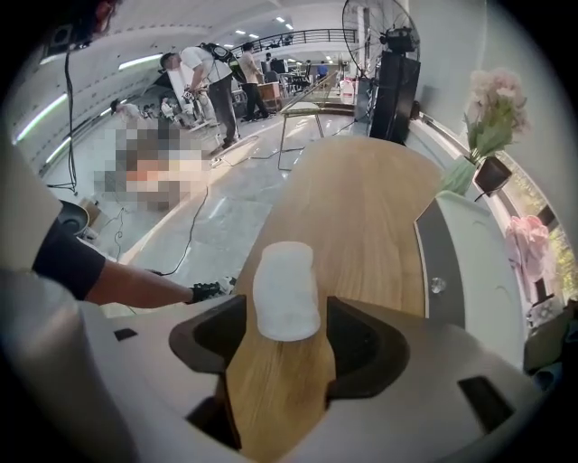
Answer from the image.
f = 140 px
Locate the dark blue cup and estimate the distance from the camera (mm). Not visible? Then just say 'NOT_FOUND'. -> NOT_FOUND
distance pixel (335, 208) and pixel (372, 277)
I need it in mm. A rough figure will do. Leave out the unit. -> 129
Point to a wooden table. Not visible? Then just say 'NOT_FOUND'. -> (361, 209)
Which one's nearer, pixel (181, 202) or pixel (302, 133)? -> pixel (181, 202)
